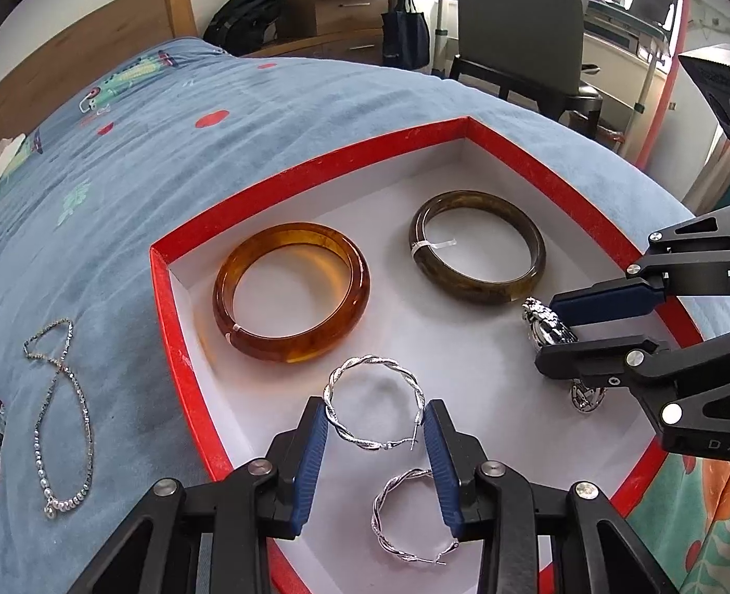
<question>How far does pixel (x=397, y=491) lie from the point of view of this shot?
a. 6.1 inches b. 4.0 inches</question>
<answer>b. 4.0 inches</answer>
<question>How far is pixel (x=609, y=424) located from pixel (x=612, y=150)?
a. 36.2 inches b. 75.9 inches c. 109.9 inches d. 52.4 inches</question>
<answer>d. 52.4 inches</answer>
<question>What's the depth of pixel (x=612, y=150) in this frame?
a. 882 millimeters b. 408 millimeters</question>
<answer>a. 882 millimeters</answer>
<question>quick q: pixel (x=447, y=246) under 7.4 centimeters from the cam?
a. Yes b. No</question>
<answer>b. No</answer>
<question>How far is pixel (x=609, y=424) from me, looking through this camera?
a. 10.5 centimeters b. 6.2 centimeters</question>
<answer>a. 10.5 centimeters</answer>
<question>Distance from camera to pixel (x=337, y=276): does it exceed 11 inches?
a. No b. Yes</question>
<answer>a. No</answer>
